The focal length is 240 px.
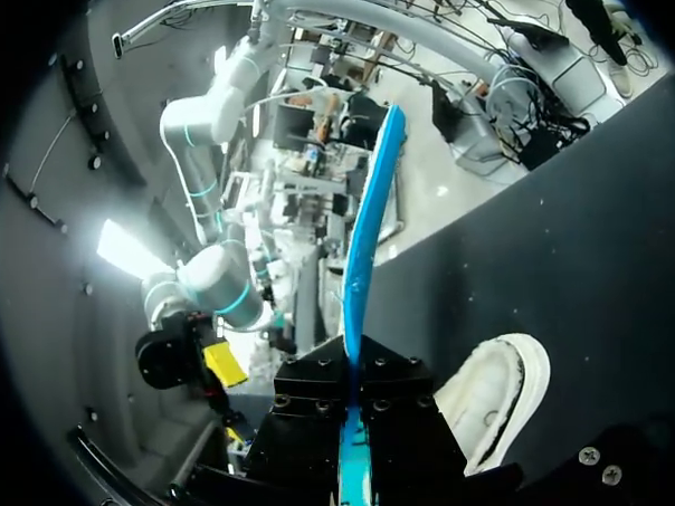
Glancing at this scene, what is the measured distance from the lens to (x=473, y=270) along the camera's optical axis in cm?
24.4

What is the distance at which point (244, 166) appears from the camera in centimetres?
478.2

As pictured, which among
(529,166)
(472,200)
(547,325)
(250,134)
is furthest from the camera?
(250,134)

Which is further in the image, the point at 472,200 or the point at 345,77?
the point at 345,77

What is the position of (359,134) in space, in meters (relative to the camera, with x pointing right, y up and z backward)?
(0.186, 1.083, -1.964)

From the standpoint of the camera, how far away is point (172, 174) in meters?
2.613

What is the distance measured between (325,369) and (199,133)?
519 millimetres

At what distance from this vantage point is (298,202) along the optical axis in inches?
154.79

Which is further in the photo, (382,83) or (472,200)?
(382,83)

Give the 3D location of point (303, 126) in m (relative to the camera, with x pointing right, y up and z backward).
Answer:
(-0.340, 1.200, -2.011)

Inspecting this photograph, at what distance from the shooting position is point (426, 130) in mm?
1648

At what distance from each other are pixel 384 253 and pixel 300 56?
4.981 m

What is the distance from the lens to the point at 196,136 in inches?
15.57

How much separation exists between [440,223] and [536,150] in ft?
2.727

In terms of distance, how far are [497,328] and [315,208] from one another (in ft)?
13.606

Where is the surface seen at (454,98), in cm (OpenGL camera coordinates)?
(53.2, 73.0, -83.4)

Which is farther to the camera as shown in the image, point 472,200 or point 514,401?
point 472,200

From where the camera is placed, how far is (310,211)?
4.191 metres

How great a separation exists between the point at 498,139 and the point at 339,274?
115.4cm

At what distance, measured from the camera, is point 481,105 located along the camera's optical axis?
763mm

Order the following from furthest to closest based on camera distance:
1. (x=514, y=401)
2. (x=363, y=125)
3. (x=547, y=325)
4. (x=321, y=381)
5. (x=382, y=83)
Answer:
(x=382, y=83), (x=363, y=125), (x=547, y=325), (x=514, y=401), (x=321, y=381)

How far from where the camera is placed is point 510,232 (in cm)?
19.5

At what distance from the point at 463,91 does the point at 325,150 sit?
1600 mm
